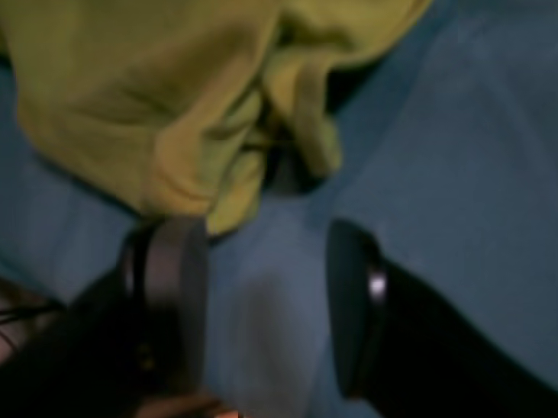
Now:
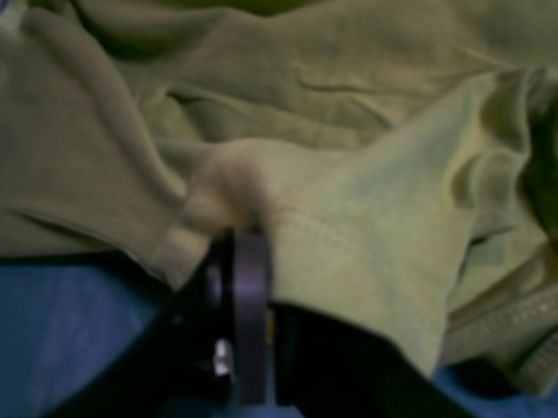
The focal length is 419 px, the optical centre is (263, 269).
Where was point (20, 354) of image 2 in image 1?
[14, 145]
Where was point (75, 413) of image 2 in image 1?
on the gripper
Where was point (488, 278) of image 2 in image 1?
out of view
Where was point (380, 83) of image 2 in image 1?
out of view
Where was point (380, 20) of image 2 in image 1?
out of view
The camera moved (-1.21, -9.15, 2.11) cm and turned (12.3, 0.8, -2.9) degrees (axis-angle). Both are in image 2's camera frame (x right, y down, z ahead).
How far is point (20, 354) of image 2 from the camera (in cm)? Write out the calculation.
In image 1: (14, 145)
Lens distortion: small
Without the rotation = (14, 145) rotated by (-12.3, -0.8, 2.9) degrees = (21, 226)
Disparity in y = 226 − 354 = -128 px
Pixels from centre = 226 − 269 = -43 px
Depth = (focal length × move down − pixels from centre × move ahead) / disparity = (419 × (-9.15) − (-43) × 2.11) / (-128) = (-3833.85 − (-90.73)) / (-128) = -3743.12 / (-128) = 29.2 cm
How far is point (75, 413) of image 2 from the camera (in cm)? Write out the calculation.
In image 1: it moves with the camera, so can't triangulate
Depth by eye ≈ 5.8 cm
